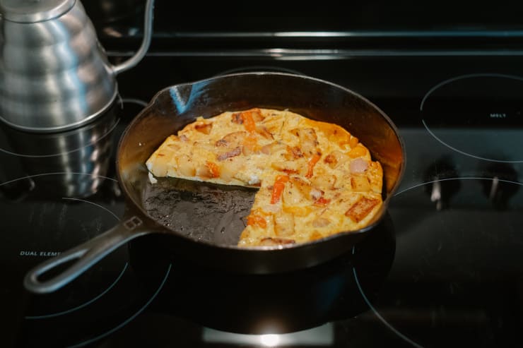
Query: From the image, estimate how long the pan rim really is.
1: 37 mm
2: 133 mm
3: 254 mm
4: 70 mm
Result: 3
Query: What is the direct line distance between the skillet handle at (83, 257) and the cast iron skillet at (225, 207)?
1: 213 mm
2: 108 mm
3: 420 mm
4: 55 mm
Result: 1
